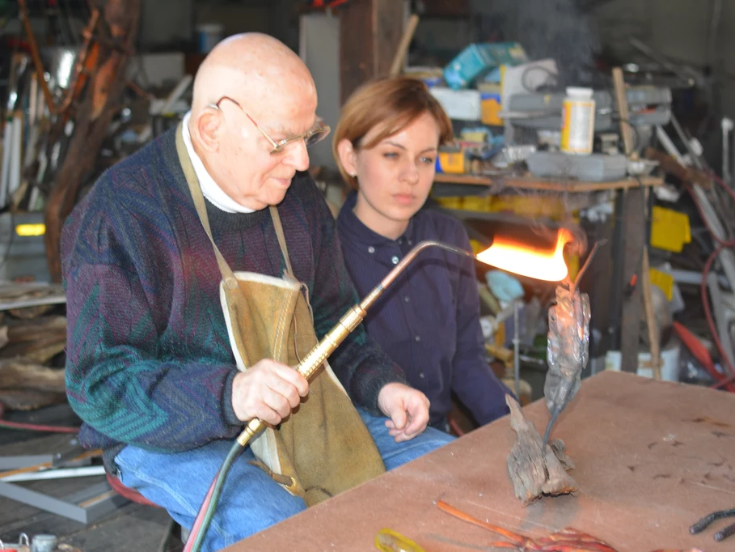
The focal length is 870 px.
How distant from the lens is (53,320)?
429 cm

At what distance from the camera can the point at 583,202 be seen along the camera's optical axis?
3.52m

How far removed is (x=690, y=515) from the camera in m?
1.50

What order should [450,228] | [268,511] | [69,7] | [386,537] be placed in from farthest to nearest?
[69,7], [450,228], [268,511], [386,537]

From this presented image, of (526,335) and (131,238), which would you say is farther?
(526,335)

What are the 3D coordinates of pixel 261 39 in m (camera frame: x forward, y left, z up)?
(1.98, 0.24, 0.54)

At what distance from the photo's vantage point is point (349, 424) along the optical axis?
2099mm

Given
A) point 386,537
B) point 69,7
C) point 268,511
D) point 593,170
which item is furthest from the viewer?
point 69,7

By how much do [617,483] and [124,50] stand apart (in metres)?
4.10

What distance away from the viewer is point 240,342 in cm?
190

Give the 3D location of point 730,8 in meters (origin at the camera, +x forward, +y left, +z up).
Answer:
(8.57, -3.54, 2.61)

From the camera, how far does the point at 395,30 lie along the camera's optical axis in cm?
413

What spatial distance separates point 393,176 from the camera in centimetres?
268

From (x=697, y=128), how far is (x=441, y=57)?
95.1 inches

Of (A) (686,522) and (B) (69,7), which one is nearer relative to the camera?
(A) (686,522)

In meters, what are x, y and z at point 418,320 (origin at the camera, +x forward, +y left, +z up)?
(2.70, -0.16, -0.14)

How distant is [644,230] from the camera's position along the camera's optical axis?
3640 millimetres

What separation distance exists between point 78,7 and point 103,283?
7.21 m

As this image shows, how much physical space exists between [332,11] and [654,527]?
3.77 m

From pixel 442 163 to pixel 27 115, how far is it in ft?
11.3

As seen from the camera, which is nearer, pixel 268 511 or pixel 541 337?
pixel 268 511

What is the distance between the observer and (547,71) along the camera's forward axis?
161 inches

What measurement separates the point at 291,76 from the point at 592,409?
1037 mm
